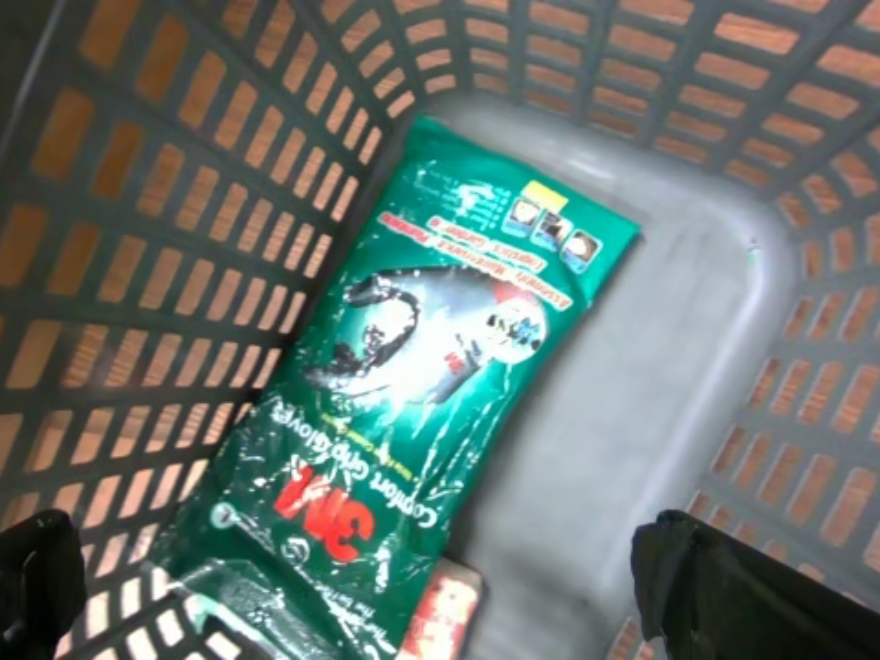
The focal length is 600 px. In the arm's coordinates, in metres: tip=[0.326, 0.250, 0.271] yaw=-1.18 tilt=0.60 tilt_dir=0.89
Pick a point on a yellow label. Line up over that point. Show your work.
Yellow label: at (538, 191)
Where the gripper would land: (495, 424)
Error right in the image ≈ 0.022 m
Error up in the image ≈ 0.122 m
Image right, in the arm's axes = (cos(yaw), sin(yaw)) = (cos(-1.18), sin(-1.18)) = (0.381, -0.925)
Image up, in the arm's axes = (-sin(yaw), cos(yaw)) = (0.925, 0.381)
Move = error right * image right + error up * image up = 0.022 * (0.381, -0.925) + 0.122 * (0.925, 0.381) = (0.121, 0.026) m
New position = tip + move = (0.326, 0.250) + (0.121, 0.026) = (0.447, 0.276) m
Length of the move = sqrt(0.121^2 + 0.026^2) = 0.124 m
Lined up before moving (within 0.02 m)? 0.124 >= 0.02, so no
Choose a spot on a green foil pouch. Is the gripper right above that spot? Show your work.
Green foil pouch: at (301, 543)
Where the gripper would land: (495, 424)
Error right in the image ≈ -0.101 m
Error up in the image ≈ -0.067 m
Image right, in the arm's axes = (cos(yaw), sin(yaw)) = (cos(-1.18), sin(-1.18)) = (0.381, -0.925)
Image up, in the arm's axes = (-sin(yaw), cos(yaw)) = (0.925, 0.381)
Move = error right * image right + error up * image up = -0.101 * (0.381, -0.925) + (-0.067) * (0.925, 0.381) = (-0.100, 0.068) m
New position = tip + move = (0.326, 0.250) + (-0.100, 0.068) = (0.226, 0.318) m
Length of the move = sqrt((-0.100)^2 + 0.068^2) = 0.121 m
Lined up (within 0.02 m)? 0.121 >= 0.02, so no
